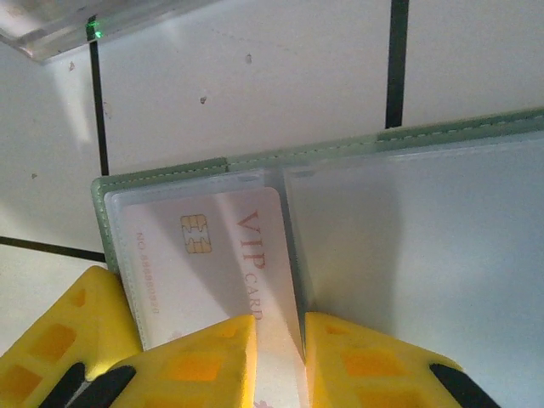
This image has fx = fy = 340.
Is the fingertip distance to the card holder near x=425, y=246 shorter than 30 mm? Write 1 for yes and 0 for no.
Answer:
0
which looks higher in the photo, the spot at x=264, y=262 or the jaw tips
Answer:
the spot at x=264, y=262
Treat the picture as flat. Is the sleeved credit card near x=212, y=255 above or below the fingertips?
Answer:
above
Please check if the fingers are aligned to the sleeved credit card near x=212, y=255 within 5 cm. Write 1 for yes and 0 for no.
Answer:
1
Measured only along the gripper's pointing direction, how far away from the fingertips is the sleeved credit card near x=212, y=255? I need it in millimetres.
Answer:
17
